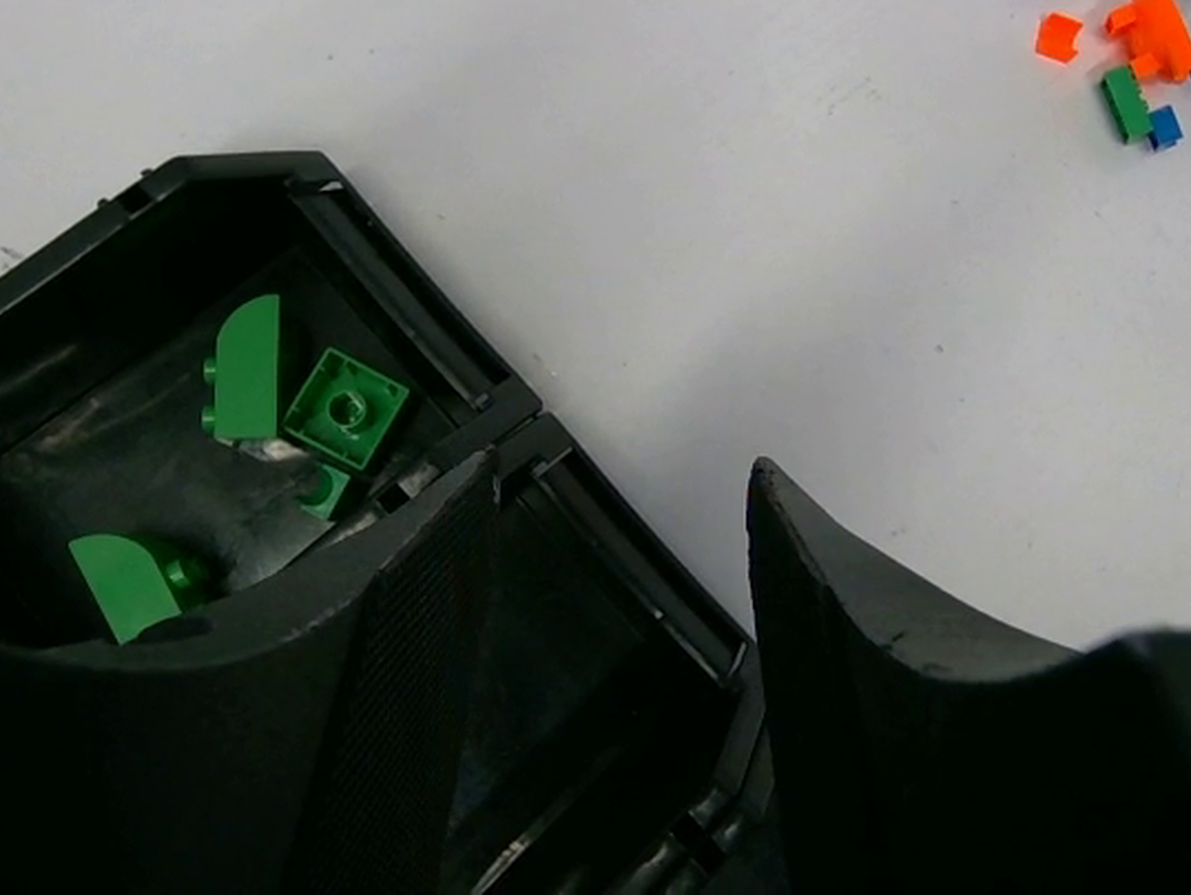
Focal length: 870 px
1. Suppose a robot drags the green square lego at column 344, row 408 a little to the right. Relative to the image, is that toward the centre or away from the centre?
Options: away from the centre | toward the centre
toward the centre
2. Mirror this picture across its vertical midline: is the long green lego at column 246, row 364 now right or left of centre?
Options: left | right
right
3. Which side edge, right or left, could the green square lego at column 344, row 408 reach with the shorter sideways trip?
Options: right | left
left
